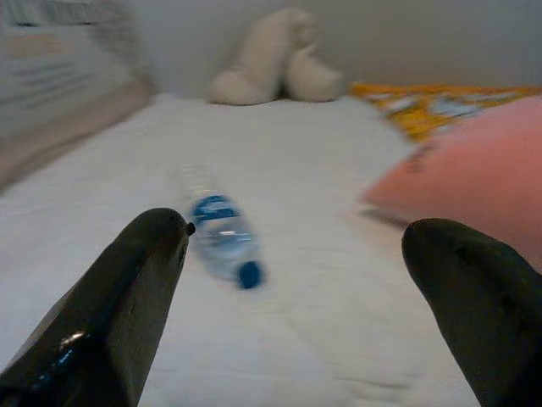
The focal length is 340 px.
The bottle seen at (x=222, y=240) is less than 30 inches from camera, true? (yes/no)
yes
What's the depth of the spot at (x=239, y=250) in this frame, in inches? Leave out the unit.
15.3
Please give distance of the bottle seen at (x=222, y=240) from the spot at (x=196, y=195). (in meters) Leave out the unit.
0.155
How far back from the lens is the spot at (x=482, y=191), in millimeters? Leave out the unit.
333
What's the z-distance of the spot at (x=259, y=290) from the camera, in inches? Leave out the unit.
13.3
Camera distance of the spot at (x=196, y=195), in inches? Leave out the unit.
20.2
